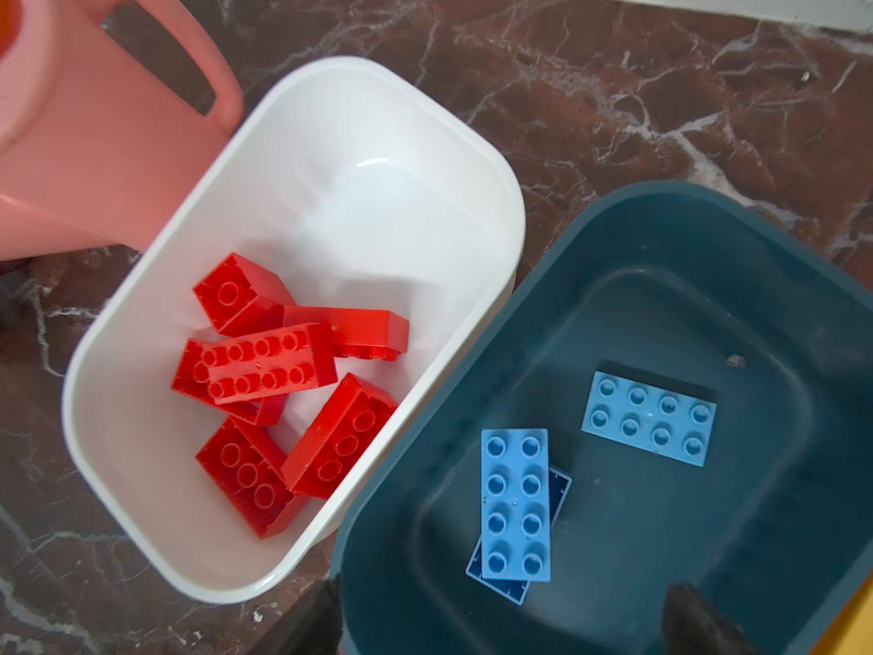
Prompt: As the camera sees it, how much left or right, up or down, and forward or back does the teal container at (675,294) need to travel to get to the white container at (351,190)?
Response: Left: 195 millimeters / up: 71 millimeters / forward: 41 millimeters

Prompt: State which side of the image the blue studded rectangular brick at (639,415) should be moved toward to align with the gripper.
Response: Left

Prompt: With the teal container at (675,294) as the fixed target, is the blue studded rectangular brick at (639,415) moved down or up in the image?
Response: Up

